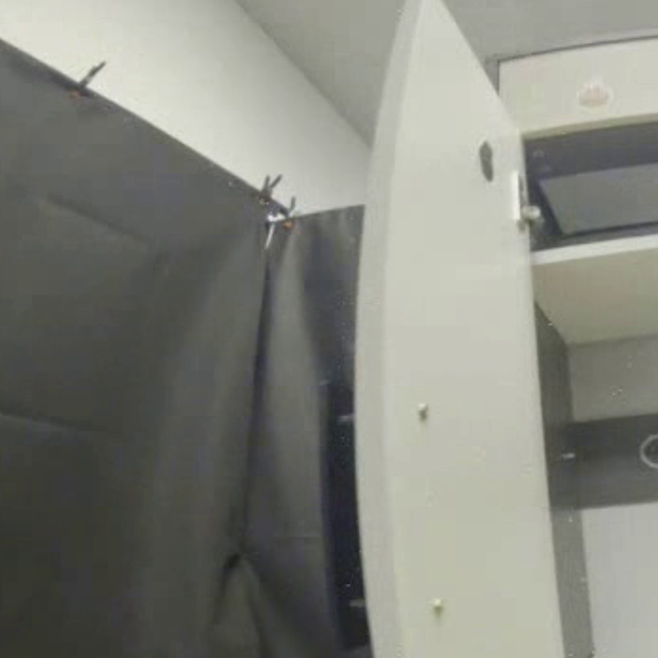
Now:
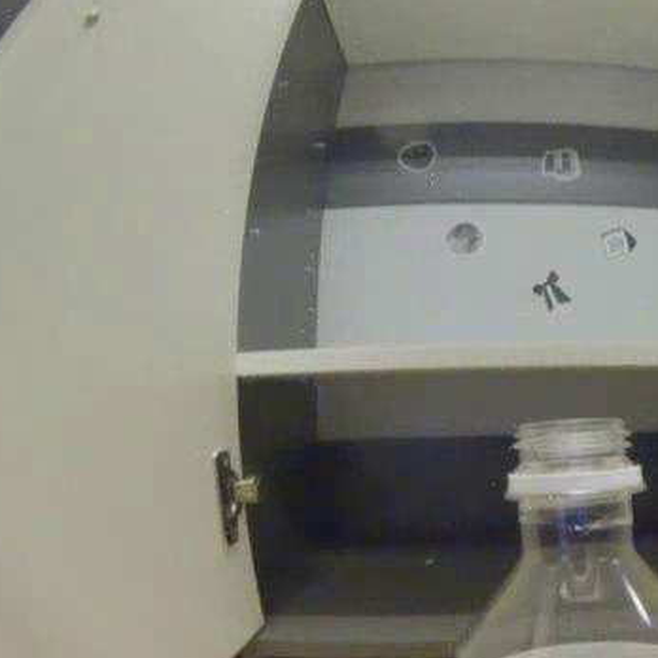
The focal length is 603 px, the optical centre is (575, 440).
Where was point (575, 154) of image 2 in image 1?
out of view
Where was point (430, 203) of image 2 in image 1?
out of view
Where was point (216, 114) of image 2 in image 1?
[519, 548]
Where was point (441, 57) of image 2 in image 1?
[657, 337]
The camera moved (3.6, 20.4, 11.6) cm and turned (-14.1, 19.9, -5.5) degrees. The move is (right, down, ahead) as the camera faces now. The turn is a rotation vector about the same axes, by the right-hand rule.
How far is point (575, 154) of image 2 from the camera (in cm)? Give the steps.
Match in image 1: out of view, so can't triangulate
Depth: about 66.8 cm
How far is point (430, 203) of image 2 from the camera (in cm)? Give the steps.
Match in image 1: out of view, so can't triangulate
Depth: about 65.1 cm
